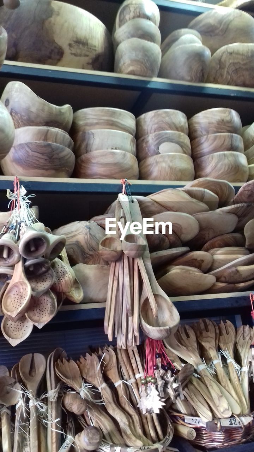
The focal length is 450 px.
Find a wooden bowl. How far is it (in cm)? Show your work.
Pixel: (103, 120)
Endpoints: (73, 119), (135, 120)
Apparent size = sqrt((135 - 73)^2 + (120 - 119)^2) = 62 px
Actual size ≈ 13.5 cm
Distance from the camera = focal length * actual size / apparent size = 450 * 13.5 / 62 = 98.0 cm
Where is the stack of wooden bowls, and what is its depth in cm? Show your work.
Pixel: (218, 145)
Endpoints: (207, 109), (229, 181)
Apparent size = sqrt((229 - 207)^2 + (181 - 109)^2) = 75 px
Actual size ≈ 17.1 cm
Distance from the camera = focal length * actual size / apparent size = 450 * 17.1 / 75 = 102.6 cm
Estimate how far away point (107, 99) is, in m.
1.099
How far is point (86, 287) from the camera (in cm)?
83.1
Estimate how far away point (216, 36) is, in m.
1.190
